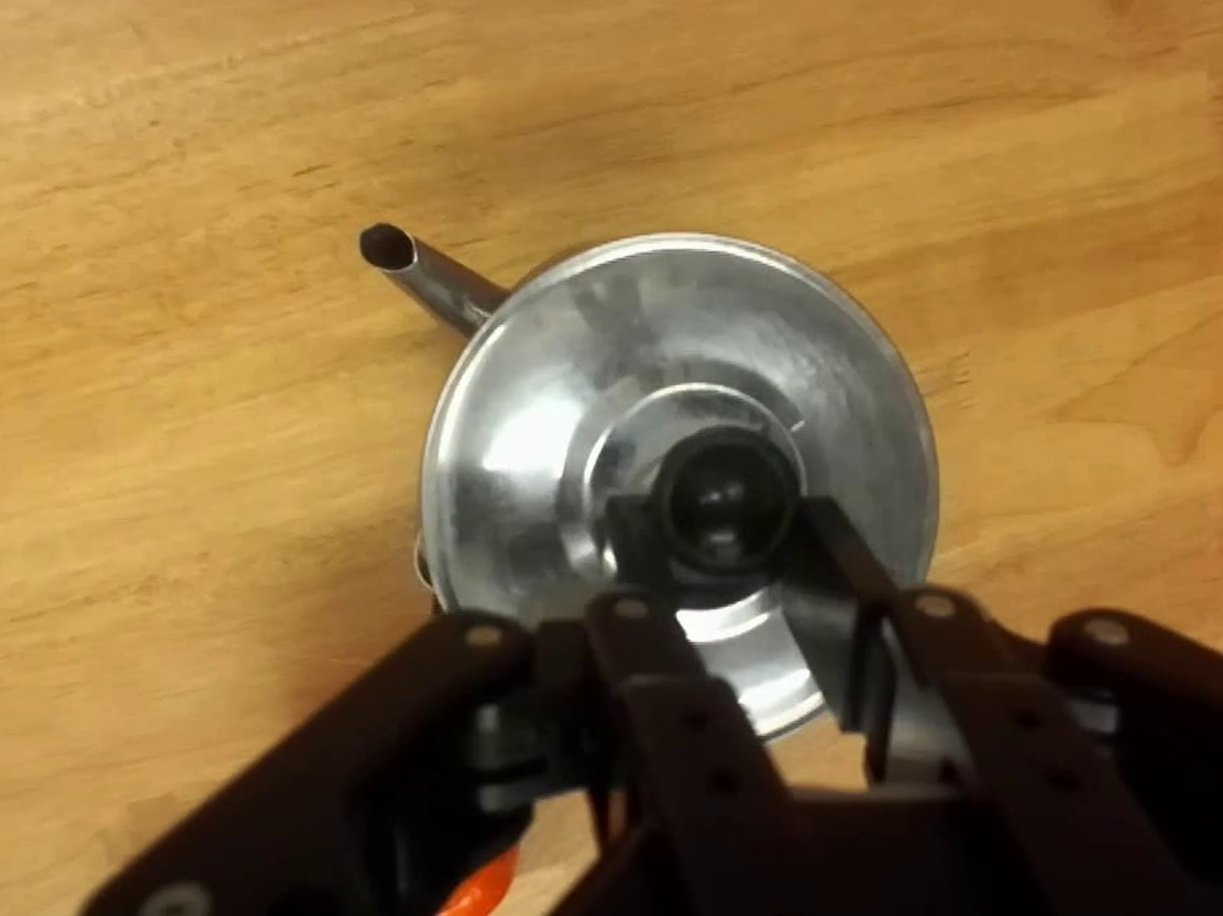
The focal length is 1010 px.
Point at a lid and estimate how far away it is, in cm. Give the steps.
Pixel: (670, 336)
Endpoints: (426, 447), (918, 393)
Apparent size = √((918 - 426)² + (447 - 393)²) = 495 px
Physical size ≈ 9.5 cm
Depth = focal length · physical size / apparent size = 1010 · 9.5 / 495 = 19.4 cm
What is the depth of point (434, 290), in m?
0.273
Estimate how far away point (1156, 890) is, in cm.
7.3
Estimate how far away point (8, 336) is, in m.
0.316
